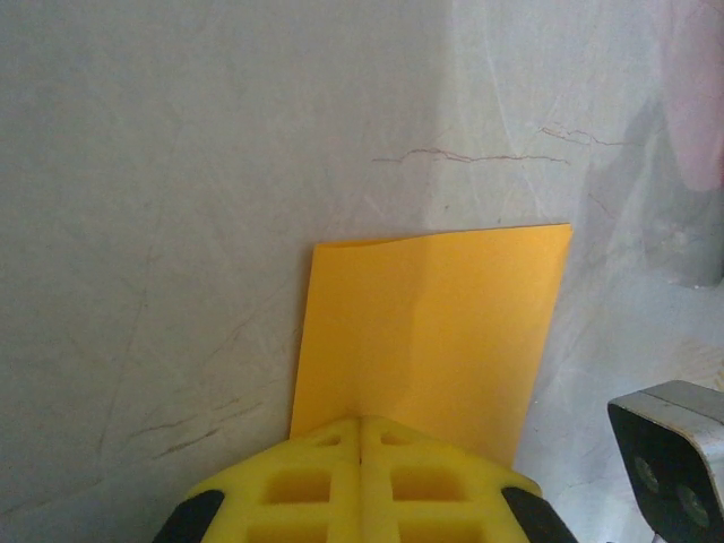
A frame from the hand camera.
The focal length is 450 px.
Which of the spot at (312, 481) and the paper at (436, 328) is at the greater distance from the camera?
the paper at (436, 328)
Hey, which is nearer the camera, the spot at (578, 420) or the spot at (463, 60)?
the spot at (463, 60)
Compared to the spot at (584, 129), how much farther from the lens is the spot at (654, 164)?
0.045 meters
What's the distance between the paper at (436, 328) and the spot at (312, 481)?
0.046 meters
